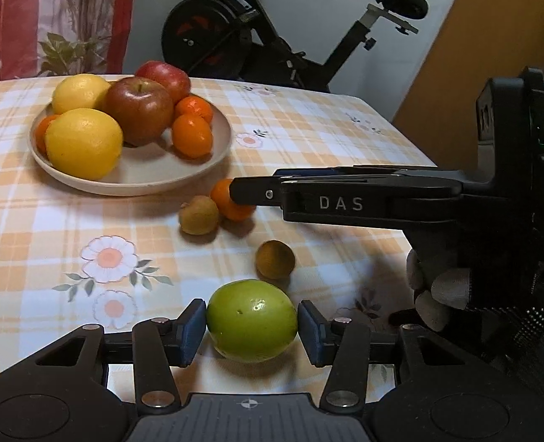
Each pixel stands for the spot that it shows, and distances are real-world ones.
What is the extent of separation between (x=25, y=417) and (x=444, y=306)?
20.0 cm

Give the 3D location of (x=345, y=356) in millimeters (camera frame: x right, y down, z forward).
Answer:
(21, 37, 80)

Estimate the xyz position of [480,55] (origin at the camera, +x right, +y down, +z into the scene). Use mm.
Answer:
(545, -426, 590)

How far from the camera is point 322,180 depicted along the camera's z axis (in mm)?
146

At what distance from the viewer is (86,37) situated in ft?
2.137

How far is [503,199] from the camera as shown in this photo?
4.38 inches

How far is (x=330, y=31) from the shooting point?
1.224m

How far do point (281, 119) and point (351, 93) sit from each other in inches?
43.64

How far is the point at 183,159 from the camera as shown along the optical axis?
0.276 m

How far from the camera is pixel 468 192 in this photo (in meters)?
0.119

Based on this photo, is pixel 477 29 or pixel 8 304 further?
pixel 477 29

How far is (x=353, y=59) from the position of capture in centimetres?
125.6

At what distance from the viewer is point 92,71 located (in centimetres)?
75.8

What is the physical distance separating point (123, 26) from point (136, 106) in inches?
32.93

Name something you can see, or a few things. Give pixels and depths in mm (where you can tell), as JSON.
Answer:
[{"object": "plate", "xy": [139, 181]}, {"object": "checked tablecloth", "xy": [5, 242], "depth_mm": 160}]

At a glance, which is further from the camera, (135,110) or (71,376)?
(135,110)

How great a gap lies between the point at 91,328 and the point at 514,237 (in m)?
0.181

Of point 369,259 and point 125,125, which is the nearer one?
point 125,125
